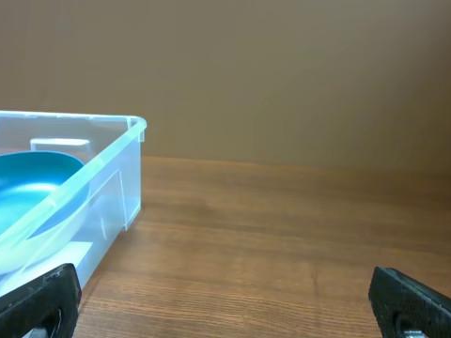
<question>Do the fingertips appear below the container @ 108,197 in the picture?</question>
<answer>Yes.</answer>
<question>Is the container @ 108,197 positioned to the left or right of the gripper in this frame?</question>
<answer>Hmm, left.</answer>
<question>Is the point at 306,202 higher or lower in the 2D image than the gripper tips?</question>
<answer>The point at 306,202 is higher in the 2D image.</answer>
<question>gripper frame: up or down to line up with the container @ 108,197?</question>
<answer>Move down.</answer>
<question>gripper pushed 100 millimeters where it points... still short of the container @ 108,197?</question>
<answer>Yes.</answer>
